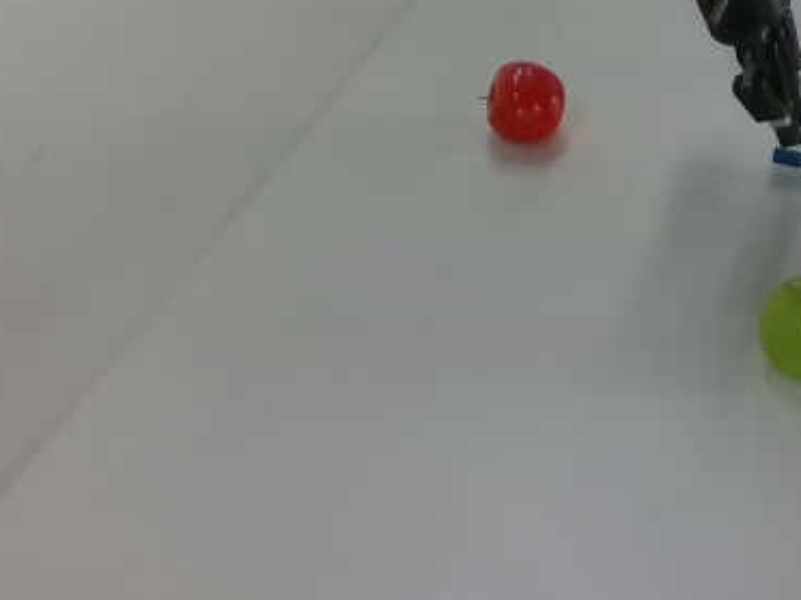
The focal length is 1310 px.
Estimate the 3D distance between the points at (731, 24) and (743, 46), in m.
0.023
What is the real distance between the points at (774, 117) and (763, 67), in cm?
4.6
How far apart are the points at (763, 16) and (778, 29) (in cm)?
5.3
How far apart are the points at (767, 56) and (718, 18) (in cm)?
5.7
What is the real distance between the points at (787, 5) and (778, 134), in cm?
12.2
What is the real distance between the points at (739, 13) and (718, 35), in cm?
3.3
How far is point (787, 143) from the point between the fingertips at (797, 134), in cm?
3.0
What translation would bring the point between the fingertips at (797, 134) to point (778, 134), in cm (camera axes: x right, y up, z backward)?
-2.4, -0.1, 2.6
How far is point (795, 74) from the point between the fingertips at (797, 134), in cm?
5.6
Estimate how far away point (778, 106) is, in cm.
113.1
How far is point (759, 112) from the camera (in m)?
1.145
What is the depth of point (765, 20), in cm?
110.5
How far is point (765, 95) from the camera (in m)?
1.113
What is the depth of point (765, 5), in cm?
109.9
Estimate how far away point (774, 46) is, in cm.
113.0
